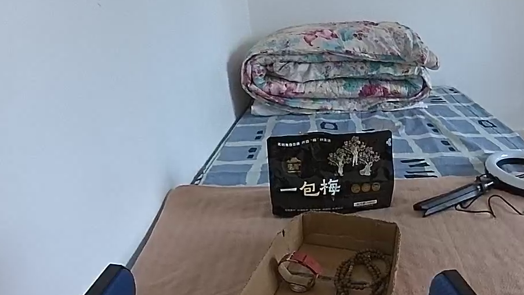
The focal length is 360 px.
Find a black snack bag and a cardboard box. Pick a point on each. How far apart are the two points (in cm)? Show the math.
Black snack bag: pixel (314, 170), depth ≈ 64.9 cm
Cardboard box: pixel (330, 238), depth ≈ 57.2 cm
Difference in the image plane ≈ 11.2 cm
Depth difference = 64.9 - 57.2 = 7.7 cm
Total distance = sqrt(difference in the image plane^2 + depth difference^2) = sqrt(11.2^2 + 7.7^2) = 13.6 cm
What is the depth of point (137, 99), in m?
0.642
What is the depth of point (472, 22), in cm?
153.5
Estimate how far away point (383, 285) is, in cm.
46.9
